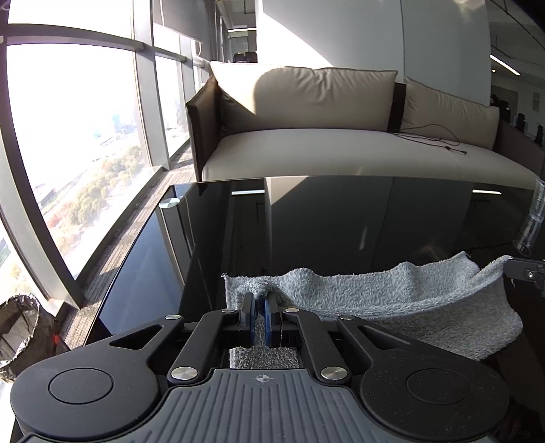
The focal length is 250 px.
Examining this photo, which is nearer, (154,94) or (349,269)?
(349,269)

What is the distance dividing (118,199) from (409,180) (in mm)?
1587

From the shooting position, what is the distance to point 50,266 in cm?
66.7

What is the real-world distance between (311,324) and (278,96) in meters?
1.183

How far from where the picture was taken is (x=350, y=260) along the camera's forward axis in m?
0.275

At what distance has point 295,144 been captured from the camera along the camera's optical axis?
2.776 feet

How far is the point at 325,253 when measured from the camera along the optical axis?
29.0cm

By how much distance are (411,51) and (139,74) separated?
2019 millimetres

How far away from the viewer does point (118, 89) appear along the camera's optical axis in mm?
1378

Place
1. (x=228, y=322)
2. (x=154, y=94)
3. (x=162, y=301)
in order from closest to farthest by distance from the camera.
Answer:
(x=228, y=322) → (x=162, y=301) → (x=154, y=94)

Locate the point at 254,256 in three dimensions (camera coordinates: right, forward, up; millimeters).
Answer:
(-5, 293, -21)

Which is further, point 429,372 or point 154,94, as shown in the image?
point 154,94

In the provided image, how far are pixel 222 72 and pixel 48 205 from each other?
39.41 inches

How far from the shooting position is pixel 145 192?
5.505 ft

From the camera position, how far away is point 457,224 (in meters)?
0.323

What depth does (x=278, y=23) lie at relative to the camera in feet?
3.522

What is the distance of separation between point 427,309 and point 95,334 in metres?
0.298

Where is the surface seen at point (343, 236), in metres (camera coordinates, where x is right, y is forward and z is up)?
(0.108, 0.315, 0.002)

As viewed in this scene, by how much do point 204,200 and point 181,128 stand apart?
9.225ft

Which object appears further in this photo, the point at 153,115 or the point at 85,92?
the point at 153,115

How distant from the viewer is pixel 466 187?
1.448 feet

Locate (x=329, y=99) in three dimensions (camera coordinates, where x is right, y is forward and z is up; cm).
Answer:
(33.9, 106.2, 66.9)

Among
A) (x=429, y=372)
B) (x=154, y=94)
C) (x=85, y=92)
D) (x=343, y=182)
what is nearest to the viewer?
(x=429, y=372)
